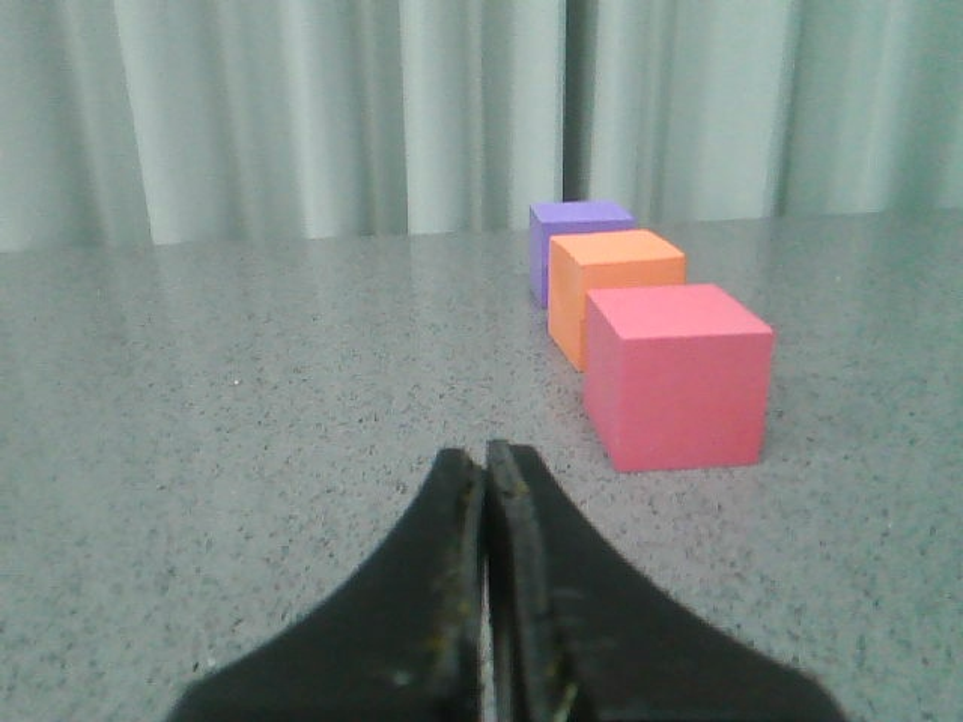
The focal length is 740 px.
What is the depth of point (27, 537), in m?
0.270
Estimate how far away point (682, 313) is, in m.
0.303
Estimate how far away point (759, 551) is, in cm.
25.5
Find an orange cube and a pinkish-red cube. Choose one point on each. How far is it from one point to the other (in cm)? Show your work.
Orange cube: pixel (613, 259), depth ≈ 37.8 cm
Pinkish-red cube: pixel (680, 354), depth ≈ 28.3 cm
Difference across the image ≈ 4.6 cm
Depth difference = 37.8 - 28.3 = 9.5 cm
Distance = sqrt(difference across the image^2 + depth difference^2) = sqrt(4.6^2 + 9.5^2) = 10.6 cm
